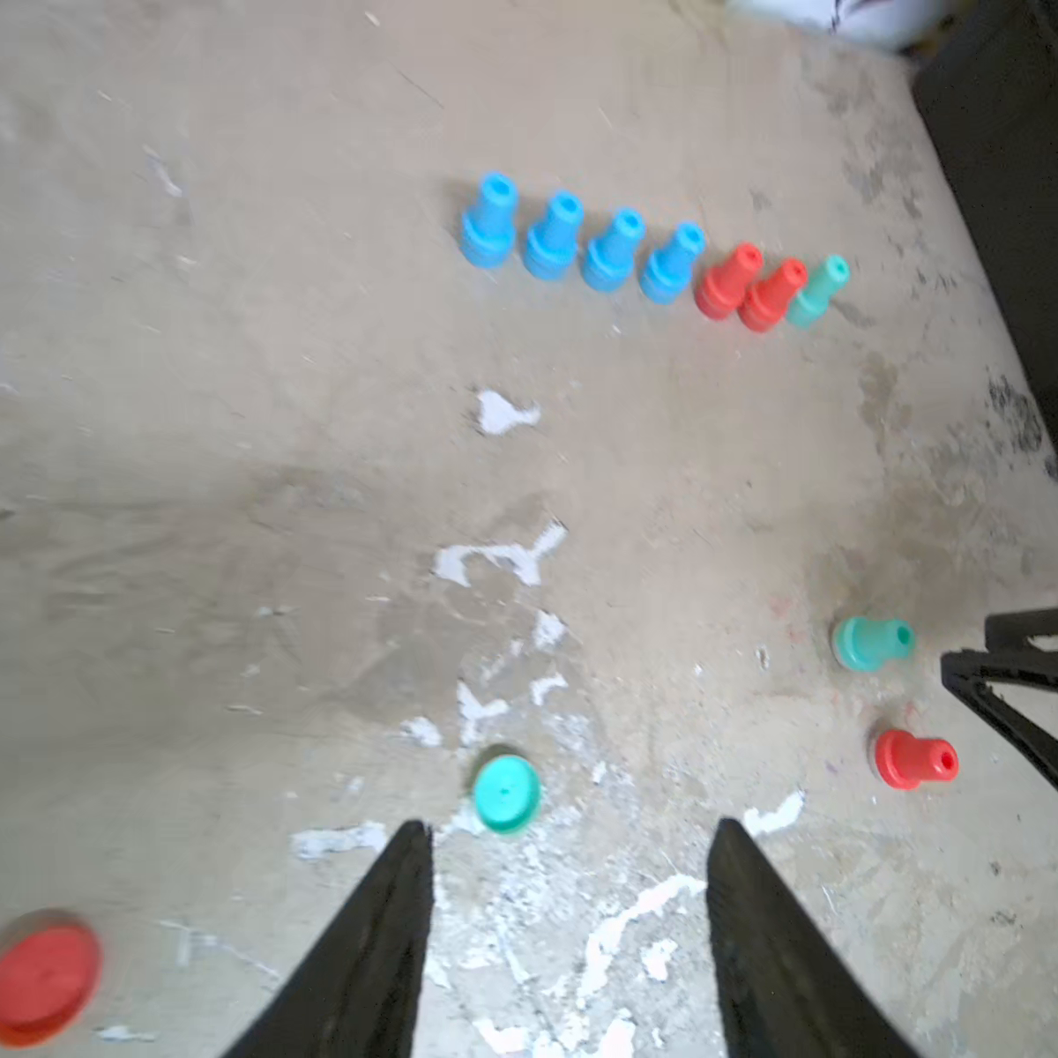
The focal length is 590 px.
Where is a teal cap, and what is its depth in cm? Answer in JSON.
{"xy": [510, 787], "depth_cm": 23.2}
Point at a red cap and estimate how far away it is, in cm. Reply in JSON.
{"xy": [769, 295], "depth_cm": 33.8}
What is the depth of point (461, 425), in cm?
27.3
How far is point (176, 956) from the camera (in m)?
0.184
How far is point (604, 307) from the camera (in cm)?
32.3
